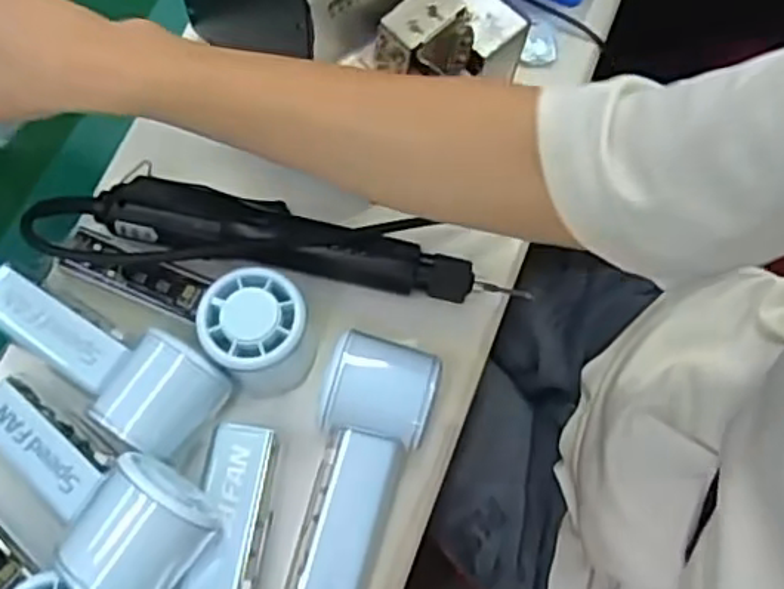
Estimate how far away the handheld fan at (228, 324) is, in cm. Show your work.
Edges: (78, 227), (300, 383)
True size across the line of sight ~ 15.6 cm
Size in the image = sqrt((300 - 78)**2 + (383 - 227)**2) = 271 px
Focal length ~ 820 px
Depth = focal length * true size / size in the image = 820 * 15.6 / 271 = 47.2 cm
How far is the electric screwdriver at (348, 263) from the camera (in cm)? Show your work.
Edges: (101, 208), (525, 293)
True size across the line of sight ~ 26.4 cm
Size in the image = sqrt((525 - 101)**2 + (293 - 208)**2) = 432 px
Depth = focal length * true size / size in the image = 820 * 26.4 / 432 = 50.1 cm
